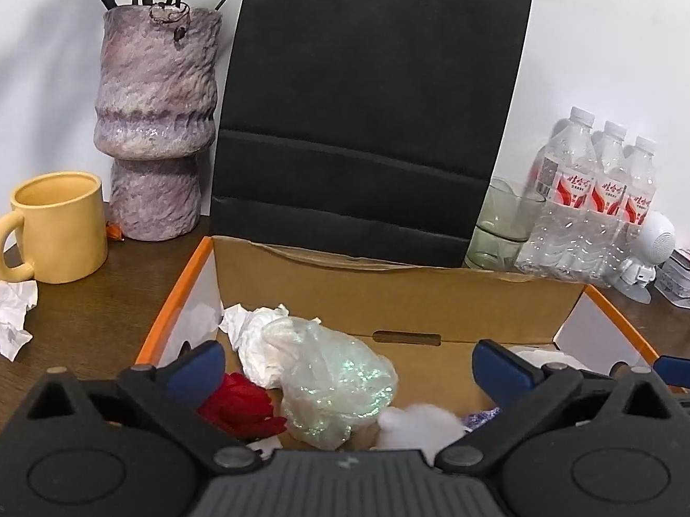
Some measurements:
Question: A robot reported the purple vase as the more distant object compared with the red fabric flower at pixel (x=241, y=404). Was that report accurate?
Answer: yes

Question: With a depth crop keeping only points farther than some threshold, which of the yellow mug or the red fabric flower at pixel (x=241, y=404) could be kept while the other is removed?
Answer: the yellow mug

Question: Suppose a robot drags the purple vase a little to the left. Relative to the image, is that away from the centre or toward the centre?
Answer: away from the centre

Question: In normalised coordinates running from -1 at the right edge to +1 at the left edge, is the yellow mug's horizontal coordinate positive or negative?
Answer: positive

